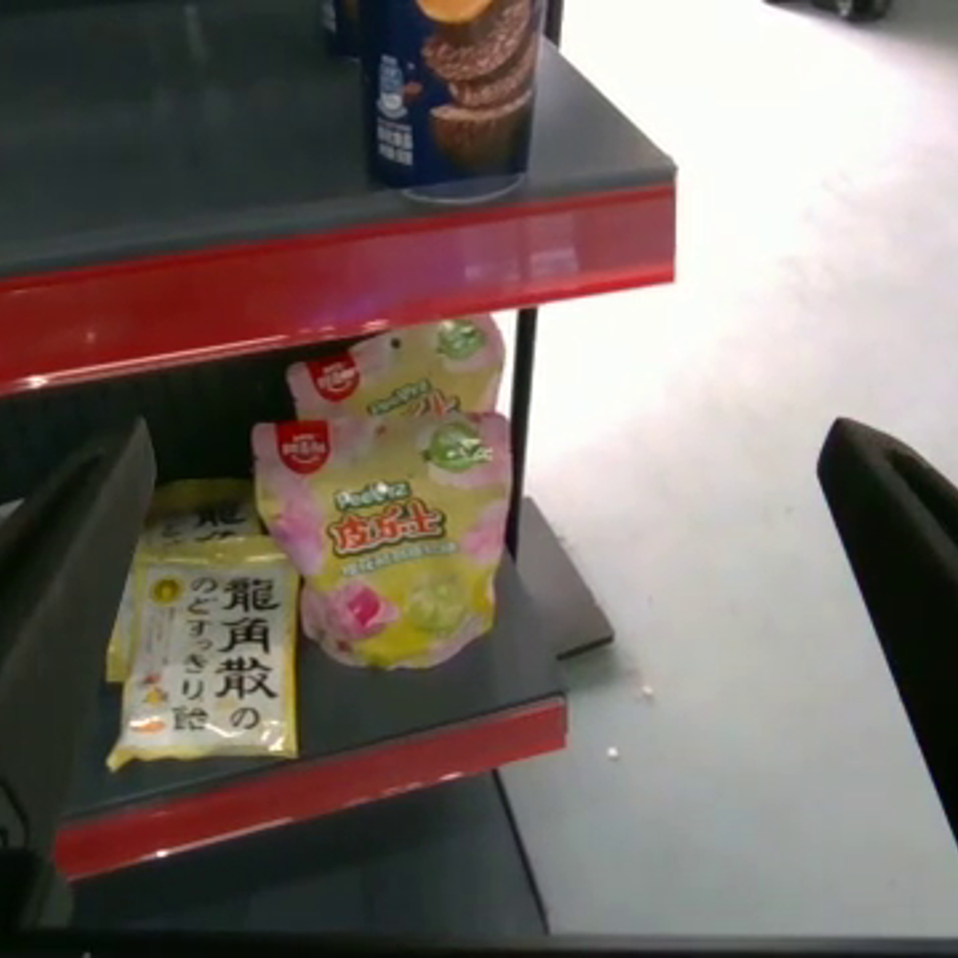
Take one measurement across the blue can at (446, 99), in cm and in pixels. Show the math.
Physical span ≈ 6.1 cm
Endpoints: (368, 99), (533, 99)
Span in pixels = 533 − 368 = 165 px
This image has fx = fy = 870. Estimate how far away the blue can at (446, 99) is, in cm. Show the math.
Distance = focal length × physical span ÷ span in pixels = 870 × 6.1 ÷ 165 = 32.2 cm
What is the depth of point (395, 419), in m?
0.598
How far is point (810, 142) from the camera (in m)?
2.257
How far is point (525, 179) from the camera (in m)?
0.342
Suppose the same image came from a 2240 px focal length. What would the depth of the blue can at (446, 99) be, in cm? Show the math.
Distance = focal length × physical span ÷ span in pixels = 2240 × 6.1 ÷ 165 = 82.8 cm
